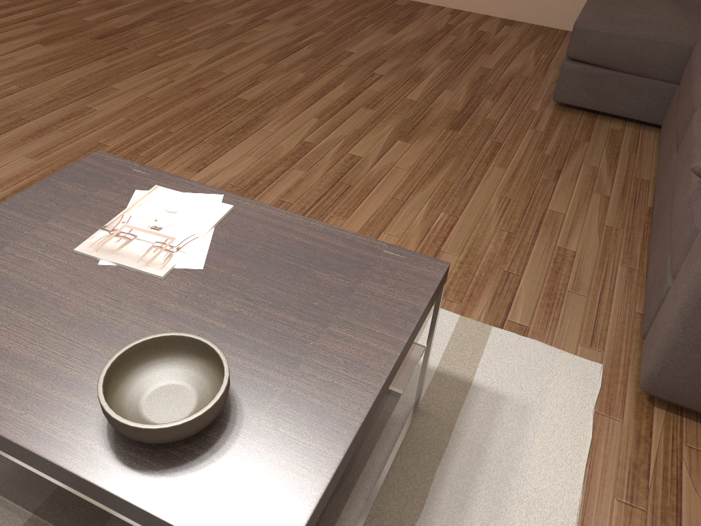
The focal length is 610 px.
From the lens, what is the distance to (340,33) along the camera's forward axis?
4.69 metres

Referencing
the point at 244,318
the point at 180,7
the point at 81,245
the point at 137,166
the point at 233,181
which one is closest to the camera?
the point at 244,318

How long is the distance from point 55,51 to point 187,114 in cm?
131

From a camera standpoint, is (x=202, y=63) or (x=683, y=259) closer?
(x=683, y=259)

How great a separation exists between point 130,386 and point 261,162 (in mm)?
2017

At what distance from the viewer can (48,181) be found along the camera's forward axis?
5.45ft

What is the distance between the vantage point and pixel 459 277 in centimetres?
237

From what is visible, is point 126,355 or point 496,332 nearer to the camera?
point 126,355

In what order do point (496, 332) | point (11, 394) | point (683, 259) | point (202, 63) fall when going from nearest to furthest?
point (11, 394), point (683, 259), point (496, 332), point (202, 63)

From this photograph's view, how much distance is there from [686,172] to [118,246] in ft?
6.38

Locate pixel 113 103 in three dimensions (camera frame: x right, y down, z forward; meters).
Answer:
(-1.33, -0.89, 3.40)

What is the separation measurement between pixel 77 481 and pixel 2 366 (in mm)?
307

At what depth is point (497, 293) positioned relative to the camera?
231 centimetres

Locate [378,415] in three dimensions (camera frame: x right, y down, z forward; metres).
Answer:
(0.07, 0.37, 1.47)

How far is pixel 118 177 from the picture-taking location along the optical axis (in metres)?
1.71

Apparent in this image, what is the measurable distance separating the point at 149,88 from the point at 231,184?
4.03 ft

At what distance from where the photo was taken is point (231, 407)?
1.10 meters

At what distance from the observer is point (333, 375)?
1.18 m

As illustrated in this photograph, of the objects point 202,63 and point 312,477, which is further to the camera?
point 202,63

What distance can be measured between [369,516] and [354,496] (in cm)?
7

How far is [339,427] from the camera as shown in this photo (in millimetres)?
1087

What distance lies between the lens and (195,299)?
1327 millimetres

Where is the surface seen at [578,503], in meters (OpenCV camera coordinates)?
(0.61, 0.64, 1.62)
